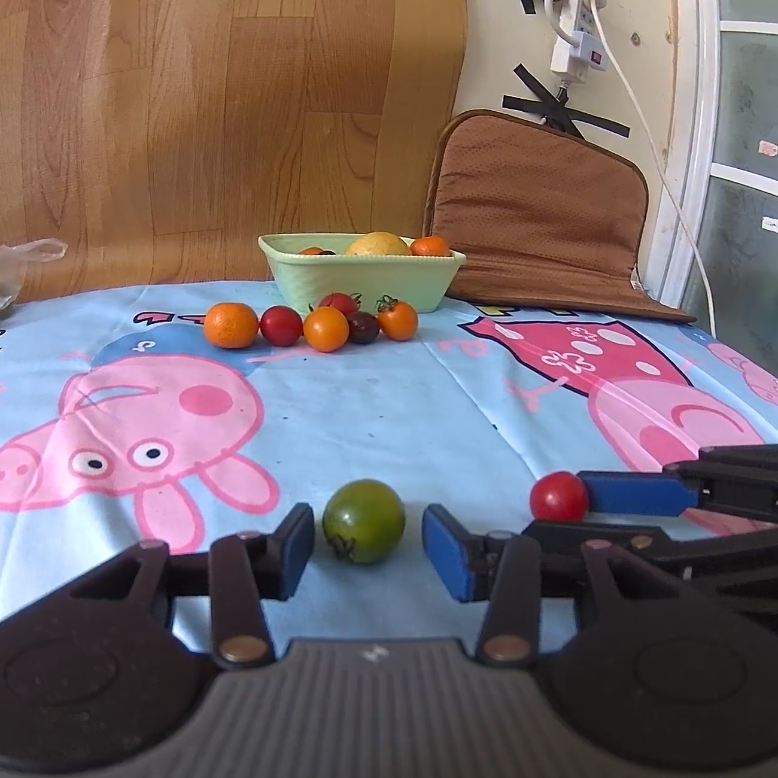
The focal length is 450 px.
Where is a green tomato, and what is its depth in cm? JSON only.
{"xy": [363, 520], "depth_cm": 14.2}
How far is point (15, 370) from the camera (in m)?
0.250
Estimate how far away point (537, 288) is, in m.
0.493
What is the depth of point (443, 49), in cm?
38.9
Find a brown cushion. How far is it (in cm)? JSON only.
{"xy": [537, 209], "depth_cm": 53.7}
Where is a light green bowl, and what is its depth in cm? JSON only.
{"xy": [358, 281], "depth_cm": 34.9}
